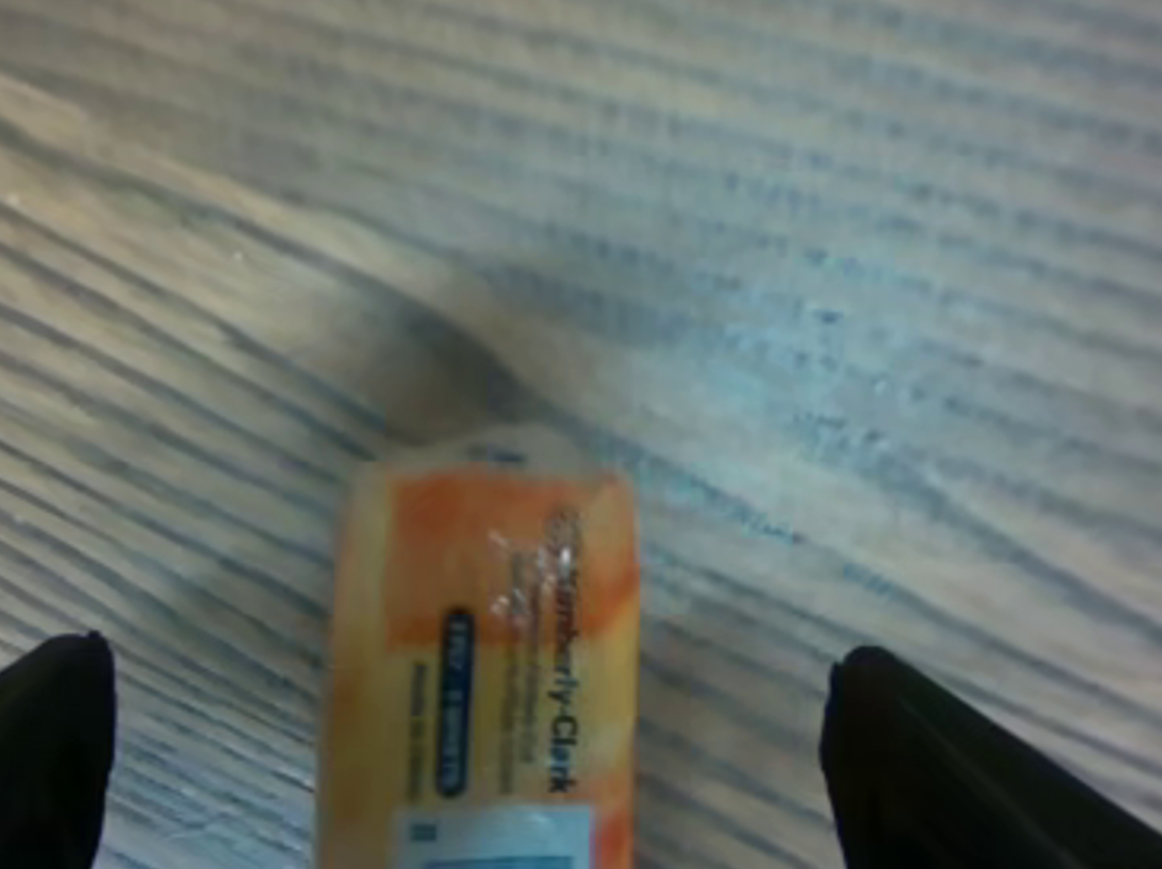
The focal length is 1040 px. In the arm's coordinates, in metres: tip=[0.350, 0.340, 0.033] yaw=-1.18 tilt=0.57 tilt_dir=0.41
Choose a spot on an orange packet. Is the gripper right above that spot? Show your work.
Orange packet: pixel (475, 762)
Where the gripper would land: (476, 695)
Gap right in the picture ≈ 0.000 m
Gap up in the picture ≈ -0.002 m
Picture right, in the arm's axes = (cos(yaw), sin(yaw)) = (cos(-1.18), sin(-1.18)) = (0.381, -0.925)
Picture up, in the arm's axes = (-sin(yaw), cos(yaw)) = (0.925, 0.381)
Move = gap right · picture right + gap up · picture up = 0.000 · (0.381, -0.925) + (-0.002) · (0.925, 0.381) = (-0.002, -0.001) m
New position = tip + move = (0.350, 0.340) + (-0.002, -0.001) = (0.348, 0.339) m
Distance to move = √((-0.002)² + (-0.001)²) = 0.002 m
Lined up (within 0.02 m)? 0.002 < 0.02, so yes
